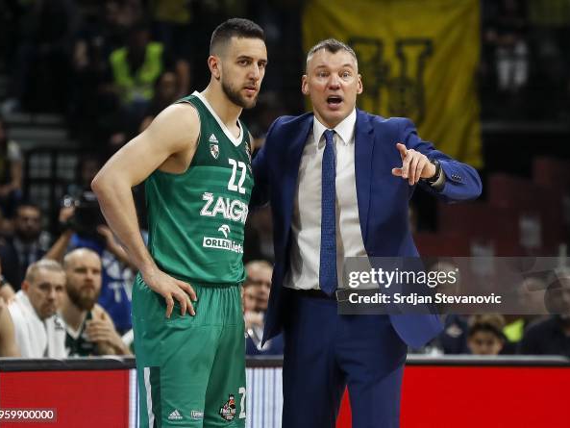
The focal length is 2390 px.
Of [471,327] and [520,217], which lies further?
[520,217]

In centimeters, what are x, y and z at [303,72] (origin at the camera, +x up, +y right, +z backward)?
(151, 19, -2547)

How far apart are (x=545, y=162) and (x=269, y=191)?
1629 centimetres

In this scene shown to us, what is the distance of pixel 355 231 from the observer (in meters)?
9.30

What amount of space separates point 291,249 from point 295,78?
16556 millimetres

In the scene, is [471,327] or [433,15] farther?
[433,15]

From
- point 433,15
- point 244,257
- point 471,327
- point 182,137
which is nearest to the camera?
point 182,137

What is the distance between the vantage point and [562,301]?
11.3 m

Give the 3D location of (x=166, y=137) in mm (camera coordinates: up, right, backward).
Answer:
(280, -431, -8695)

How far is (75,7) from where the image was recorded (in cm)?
2623

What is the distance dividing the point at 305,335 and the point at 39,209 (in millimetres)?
12755

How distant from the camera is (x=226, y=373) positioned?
29.8 feet

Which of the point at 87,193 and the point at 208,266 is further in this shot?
the point at 87,193

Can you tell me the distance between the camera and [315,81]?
928 centimetres

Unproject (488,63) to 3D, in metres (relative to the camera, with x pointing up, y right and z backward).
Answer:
(1.72, 2.34, -27.38)

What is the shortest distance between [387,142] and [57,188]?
49.5ft

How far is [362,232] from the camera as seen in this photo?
9211mm

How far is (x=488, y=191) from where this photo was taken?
1022 inches

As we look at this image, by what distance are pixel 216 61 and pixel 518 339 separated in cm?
806

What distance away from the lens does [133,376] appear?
10687 millimetres

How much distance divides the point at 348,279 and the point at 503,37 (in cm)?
1830

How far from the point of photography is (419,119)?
79.5 ft

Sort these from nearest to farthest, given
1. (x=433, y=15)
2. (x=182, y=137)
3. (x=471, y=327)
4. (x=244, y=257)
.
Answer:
(x=182, y=137) < (x=471, y=327) < (x=244, y=257) < (x=433, y=15)
